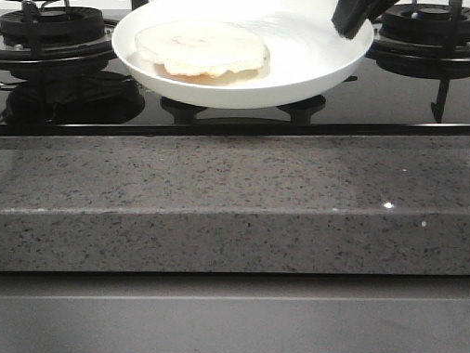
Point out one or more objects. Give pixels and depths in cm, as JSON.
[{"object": "white round plate", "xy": [212, 42], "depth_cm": 42.4}, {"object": "fried egg", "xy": [212, 42], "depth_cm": 42.4}, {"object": "black glass gas cooktop", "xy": [47, 67], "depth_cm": 44.9}]
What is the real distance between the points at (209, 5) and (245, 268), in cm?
24.7
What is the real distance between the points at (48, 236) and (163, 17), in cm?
21.4
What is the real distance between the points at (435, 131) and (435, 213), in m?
0.096
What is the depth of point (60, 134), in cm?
31.3
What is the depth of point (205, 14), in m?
0.403
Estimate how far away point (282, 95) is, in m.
0.262
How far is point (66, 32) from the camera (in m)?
0.483
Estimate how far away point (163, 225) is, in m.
0.235
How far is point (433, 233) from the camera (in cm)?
23.4
